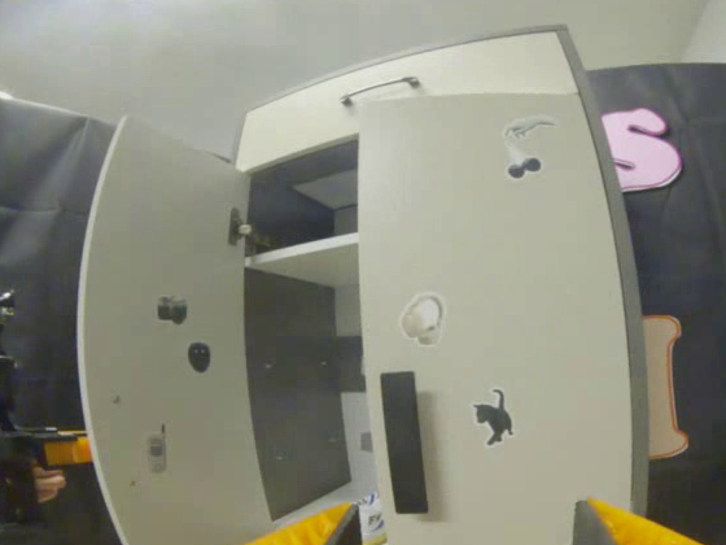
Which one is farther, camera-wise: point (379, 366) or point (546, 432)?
point (379, 366)
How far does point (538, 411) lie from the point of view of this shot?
~346mm
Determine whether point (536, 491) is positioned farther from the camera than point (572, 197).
no
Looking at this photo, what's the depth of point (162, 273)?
~471mm
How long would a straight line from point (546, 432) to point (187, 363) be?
~425mm
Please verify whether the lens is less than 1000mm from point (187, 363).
yes
